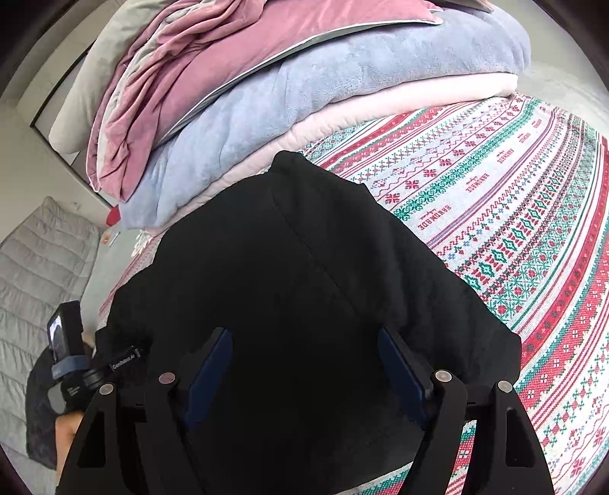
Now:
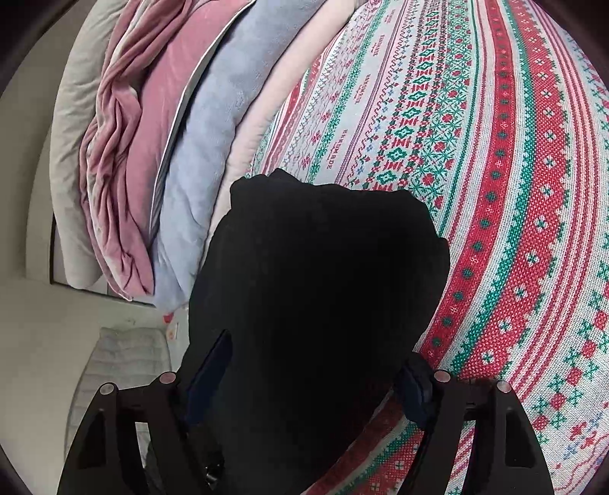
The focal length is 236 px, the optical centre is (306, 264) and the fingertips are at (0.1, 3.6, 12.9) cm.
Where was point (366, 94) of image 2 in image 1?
[479, 191]
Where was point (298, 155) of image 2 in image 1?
[381, 183]
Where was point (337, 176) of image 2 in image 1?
[427, 241]
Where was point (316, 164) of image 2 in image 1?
[404, 211]
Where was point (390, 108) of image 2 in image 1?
[495, 224]
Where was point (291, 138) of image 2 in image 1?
[376, 158]
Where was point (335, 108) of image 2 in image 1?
[444, 175]
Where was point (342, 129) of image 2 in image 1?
[446, 202]
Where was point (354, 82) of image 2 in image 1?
[471, 168]
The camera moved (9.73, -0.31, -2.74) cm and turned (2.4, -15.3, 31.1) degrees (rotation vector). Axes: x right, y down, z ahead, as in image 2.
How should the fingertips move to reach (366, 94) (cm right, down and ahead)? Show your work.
Same point in image 1: (479, 191)
Lens distortion: too large to triangulate
Depth by eye ≈ 16.7 cm
Right of the camera ≈ 5.5 cm
Down from the camera ≈ -15.4 cm
Offset = (right, down, depth) − fingertips = (5.5, -15.4, 16.7) − (0.1, 3.6, 12.9) = (5.4, -19.0, 3.8) cm
Between the fingers? no
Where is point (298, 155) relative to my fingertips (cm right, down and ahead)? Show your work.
Same point in image 1: (381, 183)
Lens distortion: small
Corrected for the turn = (381, 183) rotated by (-2.4, 15.3, -31.1) degrees = (395, 139)
Parallax in x = 395 − 298 = 97 px
Pixels from centre = 395 − 306 = 89 px
Depth = (focal length × move right − pixels from centre × move ahead) ÷ parallax = (236 × 9.73 − 89 × (-2.74)) ÷ 97 = (2296.28 − (-243.86)) ÷ 97 = 2540.14 ÷ 97 = 26.2 cm
Right of the camera ≈ -1.0 cm
Down from the camera ≈ -13.1 cm
Offset = (right, down, depth) − fingertips = (-1.0, -13.1, 26.2) − (0.1, 3.6, 12.9) = (-1.1, -16.7, 13.3) cm
Between the fingers? no
